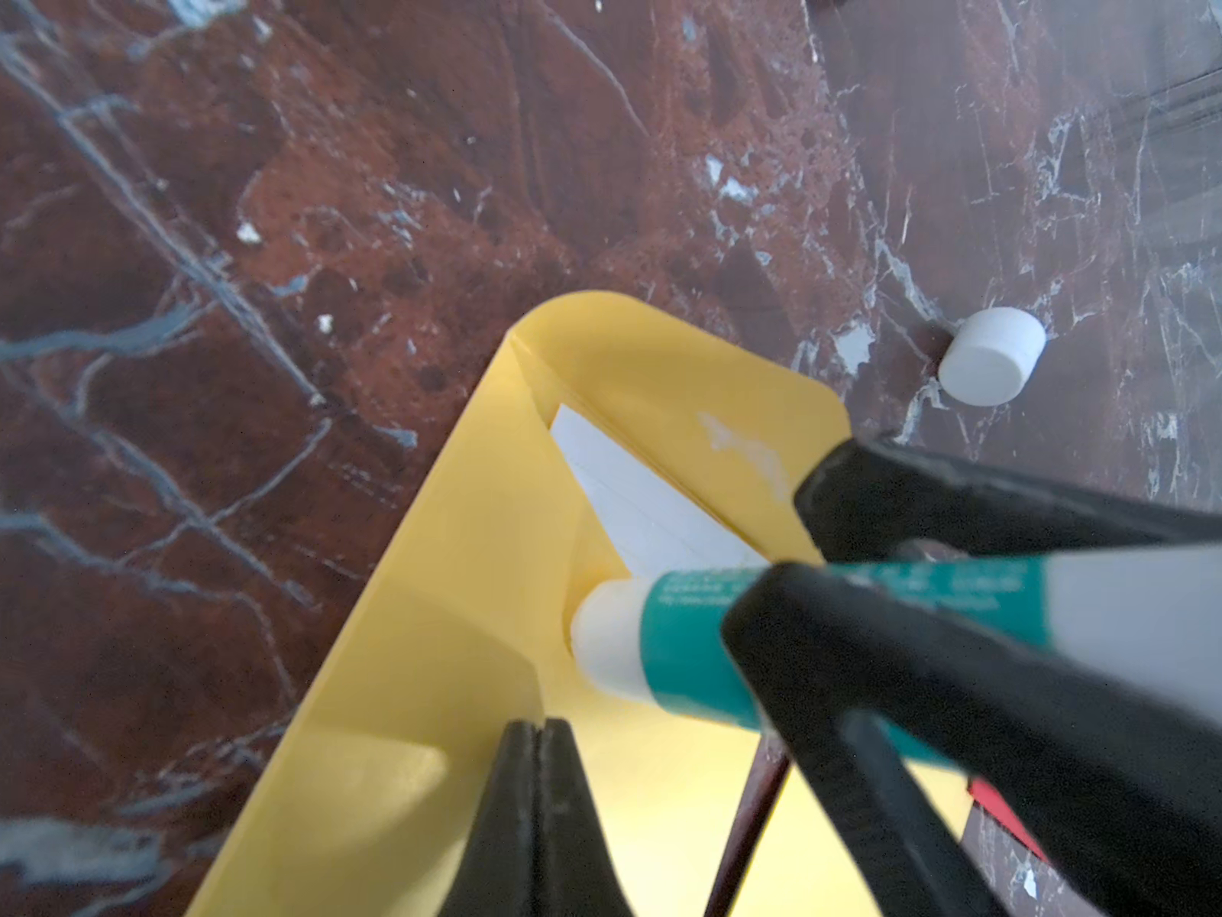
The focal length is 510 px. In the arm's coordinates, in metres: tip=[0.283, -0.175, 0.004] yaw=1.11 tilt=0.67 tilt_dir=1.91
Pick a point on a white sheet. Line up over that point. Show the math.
White sheet: at (632, 493)
Where the gripper would land: (522, 733)
Offset right in the picture ≈ 0.028 m
Offset up in the picture ≈ 0.043 m
Picture right, in the arm's axes = (cos(yaw), sin(yaw)) = (cos(1.11), sin(1.11)) = (0.445, 0.896)
Picture up, in the arm's axes = (-sin(yaw), cos(yaw)) = (-0.896, 0.445)
Move = offset right × picture right + offset up × picture up = 0.028 × (0.445, 0.896) + 0.043 × (-0.896, 0.445) = (-0.026, 0.044) m
Goal = tip + move = (0.283, -0.175) + (-0.026, 0.044) = (0.257, -0.131) m
Distance to move = √((-0.026)² + 0.044²) = 0.051 m
Lined up to begin with (within 0.02 m)? 0.051 ≥ 0.02, so no
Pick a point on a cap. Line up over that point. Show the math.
Cap: at (992, 361)
Where the gripper would land: (522, 733)
Offset right in the picture ≈ 0.167 m
Offset up in the picture ≈ 0.078 m
Picture right, in the arm's axes = (cos(yaw), sin(yaw)) = (cos(1.11), sin(1.11)) = (0.445, 0.896)
Picture up, in the arm's axes = (-sin(yaw), cos(yaw)) = (-0.896, 0.445)
Move = offset right × picture right + offset up × picture up = 0.167 × (0.445, 0.896) + 0.078 × (-0.896, 0.445) = (0.004, 0.184) m
Goal = tip + move = (0.283, -0.175) + (0.004, 0.184) = (0.287, 0.009) m
Distance to move = √(0.004² + 0.184²) = 0.184 m
Lined up to begin with (within 0.02 m)? 0.184 ≥ 0.02, so no
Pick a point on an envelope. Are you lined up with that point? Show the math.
Envelope: at (441, 571)
Where the gripper would land: (522, 733)
Offset right in the picture ≈ -0.016 m
Offset up in the picture ≈ 0.031 m
Picture right, in the arm's axes = (cos(yaw), sin(yaw)) = (cos(1.11), sin(1.11)) = (0.445, 0.896)
Picture up, in the arm's axes = (-sin(yaw), cos(yaw)) = (-0.896, 0.445)
Move = offset right × picture right + offset up × picture up = -0.016 × (0.445, 0.896) + 0.031 × (-0.896, 0.445) = (-0.035, -0.001) m
Goal = tip + move = (0.283, -0.175) + (-0.035, -0.001) = (0.248, -0.176) m
Distance to move = √((-0.035)² + (-0.001)²) = 0.035 m
Lined up (within 0.02 m)? 0.035 ≥ 0.02, so no
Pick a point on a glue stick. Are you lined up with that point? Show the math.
Glue stick: at (686, 636)
Where the gripper would land: (522, 733)
Offset right in the picture ≈ 0.013 m
Offset up in the picture ≈ 0.025 m
Picture right, in the arm's axes = (cos(yaw), sin(yaw)) = (cos(1.11), sin(1.11)) = (0.445, 0.896)
Picture up, in the arm's axes = (-sin(yaw), cos(yaw)) = (-0.896, 0.445)
Move = offset right × picture right + offset up × picture up = 0.013 × (0.445, 0.896) + 0.025 × (-0.896, 0.445) = (-0.017, 0.023) m
Goal = tip + move = (0.283, -0.175) + (-0.017, 0.023) = (0.266, -0.152) m
Distance to move = √((-0.017)² + 0.023²) = 0.029 m
Lined up (within 0.02 m)? 0.029 ≥ 0.02, so no
